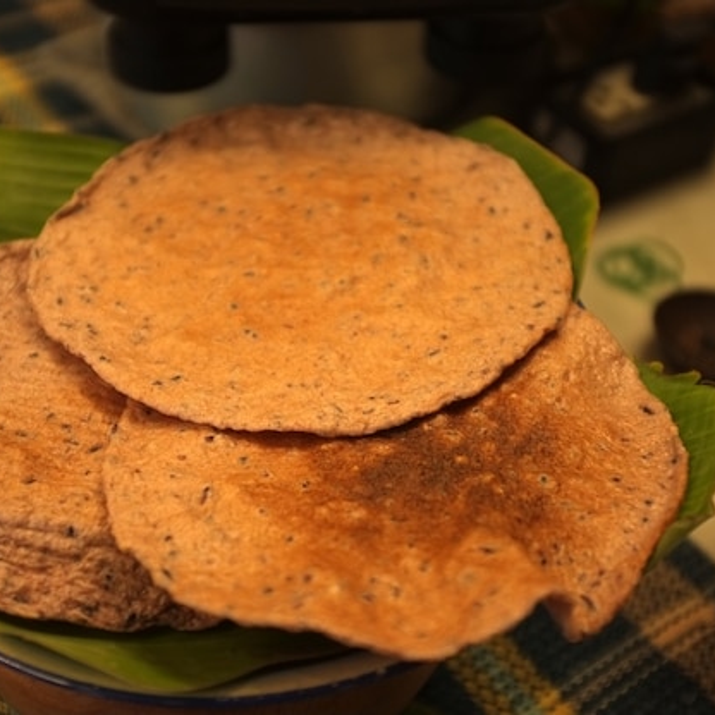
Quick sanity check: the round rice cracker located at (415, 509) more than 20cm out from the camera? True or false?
True
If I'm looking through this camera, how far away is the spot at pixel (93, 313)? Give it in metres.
Roughly 0.495m
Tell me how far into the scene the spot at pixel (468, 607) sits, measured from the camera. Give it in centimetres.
Roughly 42.3cm
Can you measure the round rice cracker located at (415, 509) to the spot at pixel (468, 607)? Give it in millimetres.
Roughly 39mm
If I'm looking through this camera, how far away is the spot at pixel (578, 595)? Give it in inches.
Roughly 17.1in
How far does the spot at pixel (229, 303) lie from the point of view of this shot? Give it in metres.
Roughly 0.503m
